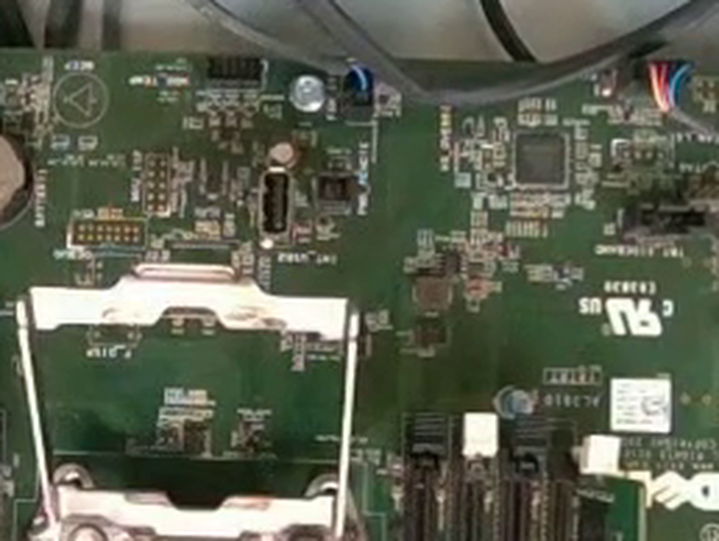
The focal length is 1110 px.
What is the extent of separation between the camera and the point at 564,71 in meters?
0.242

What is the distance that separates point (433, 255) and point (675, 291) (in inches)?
2.10

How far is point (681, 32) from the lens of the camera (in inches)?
9.50

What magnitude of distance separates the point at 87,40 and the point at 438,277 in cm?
10.0

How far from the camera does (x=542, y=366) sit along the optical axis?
24.3 centimetres

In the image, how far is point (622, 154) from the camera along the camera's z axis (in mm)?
250

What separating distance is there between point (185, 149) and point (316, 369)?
0.185ft

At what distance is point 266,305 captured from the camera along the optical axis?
23.8 cm

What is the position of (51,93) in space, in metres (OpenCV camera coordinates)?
(-0.069, -0.039, 0.244)

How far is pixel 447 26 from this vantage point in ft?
0.860

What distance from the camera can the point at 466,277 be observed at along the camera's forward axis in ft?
0.803

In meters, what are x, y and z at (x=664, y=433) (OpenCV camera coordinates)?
(0.065, 0.035, 0.243)

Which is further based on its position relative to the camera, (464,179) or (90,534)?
(464,179)

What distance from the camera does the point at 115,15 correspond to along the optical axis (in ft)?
0.857

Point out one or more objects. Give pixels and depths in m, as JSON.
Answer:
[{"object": "cpu cover", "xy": [179, 310], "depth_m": 0.237}]

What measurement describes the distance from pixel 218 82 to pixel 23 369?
7.6 centimetres

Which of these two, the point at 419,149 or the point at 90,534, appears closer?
the point at 90,534
